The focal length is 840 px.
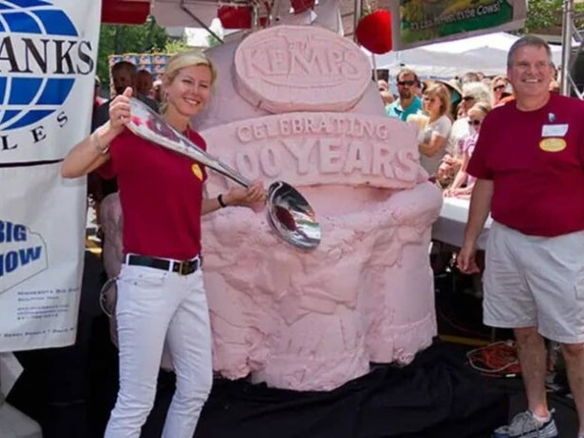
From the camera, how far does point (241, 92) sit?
412 centimetres

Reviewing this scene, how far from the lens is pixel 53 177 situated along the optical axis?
3315 millimetres

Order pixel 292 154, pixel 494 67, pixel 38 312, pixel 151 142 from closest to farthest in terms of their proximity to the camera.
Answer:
pixel 151 142 < pixel 38 312 < pixel 292 154 < pixel 494 67

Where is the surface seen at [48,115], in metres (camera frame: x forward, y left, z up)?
(3.25, 0.94, 0.40)

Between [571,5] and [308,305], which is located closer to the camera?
[308,305]

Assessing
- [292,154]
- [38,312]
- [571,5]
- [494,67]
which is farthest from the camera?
[494,67]

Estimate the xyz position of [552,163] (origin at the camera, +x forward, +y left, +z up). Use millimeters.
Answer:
(3547, -1099, 235)

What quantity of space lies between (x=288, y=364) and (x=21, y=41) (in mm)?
1875

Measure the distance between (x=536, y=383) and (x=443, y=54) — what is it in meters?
8.52

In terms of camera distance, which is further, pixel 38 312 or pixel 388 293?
pixel 388 293

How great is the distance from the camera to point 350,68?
4.27 meters

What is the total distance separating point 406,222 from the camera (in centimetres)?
416

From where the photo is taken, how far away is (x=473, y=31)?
6072mm

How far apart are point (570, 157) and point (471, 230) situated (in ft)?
2.05

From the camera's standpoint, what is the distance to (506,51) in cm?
1209

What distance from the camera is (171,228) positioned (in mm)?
2895

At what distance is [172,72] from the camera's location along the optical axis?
3024 mm

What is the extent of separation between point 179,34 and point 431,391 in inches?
998

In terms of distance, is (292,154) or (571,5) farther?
(571,5)

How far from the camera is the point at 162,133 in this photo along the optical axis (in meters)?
2.80

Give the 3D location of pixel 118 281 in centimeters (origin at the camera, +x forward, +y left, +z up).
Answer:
(294, 61, -22)

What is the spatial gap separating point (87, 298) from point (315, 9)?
293 centimetres

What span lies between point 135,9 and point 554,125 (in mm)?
6738
